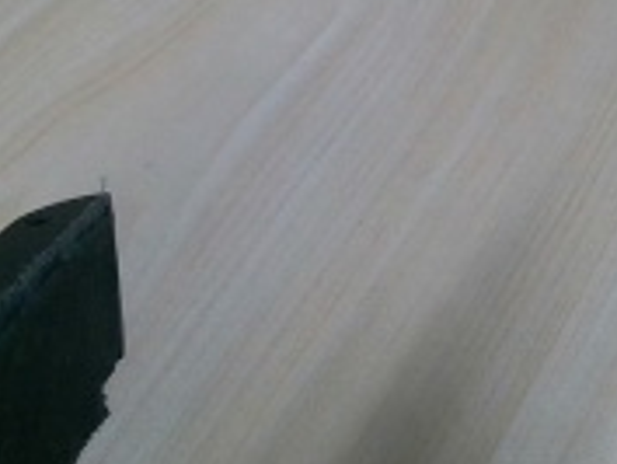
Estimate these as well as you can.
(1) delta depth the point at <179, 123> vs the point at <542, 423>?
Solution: Approx. 0.027 meters.
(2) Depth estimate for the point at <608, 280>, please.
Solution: Approx. 0.157 meters.
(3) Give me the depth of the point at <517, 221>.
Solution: Approx. 0.163 meters.
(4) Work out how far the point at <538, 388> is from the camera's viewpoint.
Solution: Approx. 0.148 meters.
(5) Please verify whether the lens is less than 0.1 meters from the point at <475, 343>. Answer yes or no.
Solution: No.
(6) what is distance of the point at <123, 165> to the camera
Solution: Approx. 0.168 meters.
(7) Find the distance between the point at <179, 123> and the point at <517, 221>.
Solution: Approx. 0.078 meters.
